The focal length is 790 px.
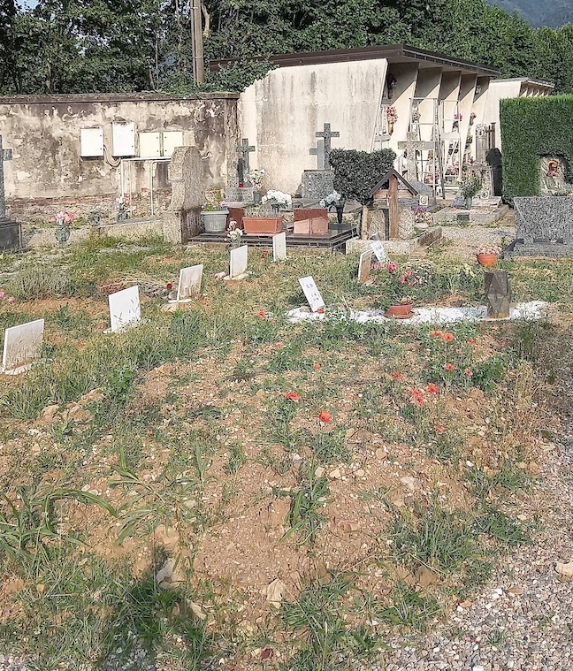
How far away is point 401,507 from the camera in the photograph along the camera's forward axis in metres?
4.74

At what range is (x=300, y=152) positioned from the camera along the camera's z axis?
71.2ft

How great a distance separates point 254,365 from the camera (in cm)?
691

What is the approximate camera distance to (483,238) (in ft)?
51.4

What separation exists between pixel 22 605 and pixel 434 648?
6.59ft

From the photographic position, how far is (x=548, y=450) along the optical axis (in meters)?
5.48

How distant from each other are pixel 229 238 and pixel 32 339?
7278 millimetres

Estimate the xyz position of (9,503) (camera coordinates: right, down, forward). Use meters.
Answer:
(-1.56, 0.95, 4.52)

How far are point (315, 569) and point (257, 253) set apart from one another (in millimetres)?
9517

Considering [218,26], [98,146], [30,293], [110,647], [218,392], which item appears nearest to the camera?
[110,647]

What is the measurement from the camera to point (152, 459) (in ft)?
17.1

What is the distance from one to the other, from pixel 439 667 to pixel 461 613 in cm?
42

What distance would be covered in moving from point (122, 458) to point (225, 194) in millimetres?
15948

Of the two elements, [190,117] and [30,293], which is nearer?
[30,293]

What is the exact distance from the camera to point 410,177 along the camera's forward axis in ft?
77.5

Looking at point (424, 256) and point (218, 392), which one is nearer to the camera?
point (218, 392)

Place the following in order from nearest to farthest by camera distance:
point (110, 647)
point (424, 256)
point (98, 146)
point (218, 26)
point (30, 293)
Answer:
1. point (110, 647)
2. point (30, 293)
3. point (424, 256)
4. point (98, 146)
5. point (218, 26)

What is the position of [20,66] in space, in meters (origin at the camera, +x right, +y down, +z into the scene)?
(-8.26, -8.36, 24.52)

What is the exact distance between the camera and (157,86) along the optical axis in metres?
27.2

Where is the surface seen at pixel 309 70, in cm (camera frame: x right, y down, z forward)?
(63, -718, 2129)

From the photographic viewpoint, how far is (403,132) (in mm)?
23907

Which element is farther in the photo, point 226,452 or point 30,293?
point 30,293

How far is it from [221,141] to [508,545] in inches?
729
